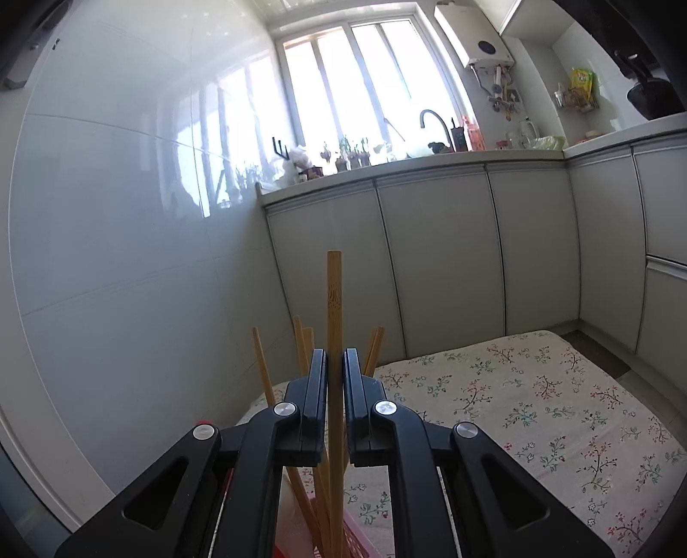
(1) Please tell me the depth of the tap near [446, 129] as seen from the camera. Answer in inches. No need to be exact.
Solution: 42
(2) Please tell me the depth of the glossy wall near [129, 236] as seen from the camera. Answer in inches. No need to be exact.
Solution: 14
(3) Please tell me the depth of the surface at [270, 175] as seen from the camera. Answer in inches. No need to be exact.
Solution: 40
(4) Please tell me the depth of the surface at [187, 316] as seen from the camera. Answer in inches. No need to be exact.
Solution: 19
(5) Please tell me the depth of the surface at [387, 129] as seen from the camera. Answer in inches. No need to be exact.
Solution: 53
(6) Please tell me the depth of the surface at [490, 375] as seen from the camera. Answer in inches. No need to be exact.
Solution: 14
